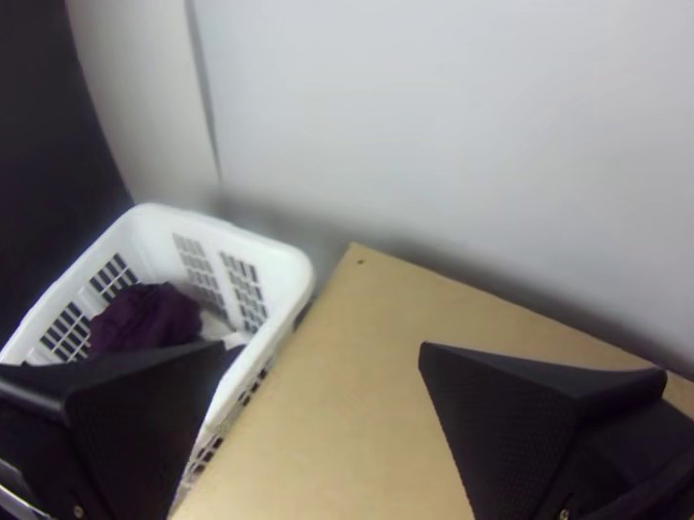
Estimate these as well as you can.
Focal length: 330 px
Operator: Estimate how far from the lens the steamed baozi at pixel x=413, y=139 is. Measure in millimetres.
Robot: This photo doesn't show any steamed baozi.
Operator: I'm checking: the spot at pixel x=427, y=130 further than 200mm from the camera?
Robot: Yes.
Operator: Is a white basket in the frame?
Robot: Yes.
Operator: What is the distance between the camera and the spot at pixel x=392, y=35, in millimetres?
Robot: Around 351mm.
